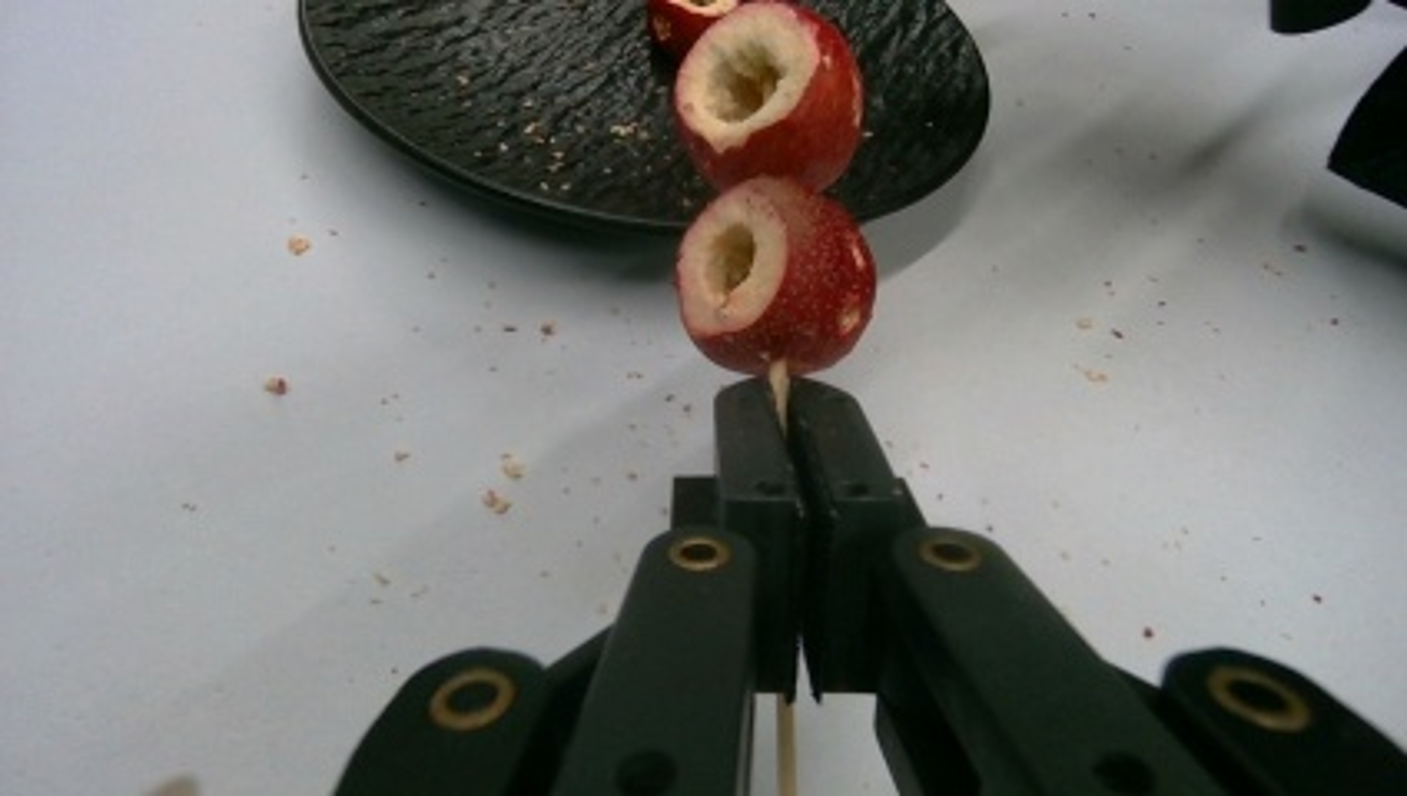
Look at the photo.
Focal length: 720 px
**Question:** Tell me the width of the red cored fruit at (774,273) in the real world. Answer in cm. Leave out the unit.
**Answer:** 2.7

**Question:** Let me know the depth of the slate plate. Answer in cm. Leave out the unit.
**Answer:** 20.3

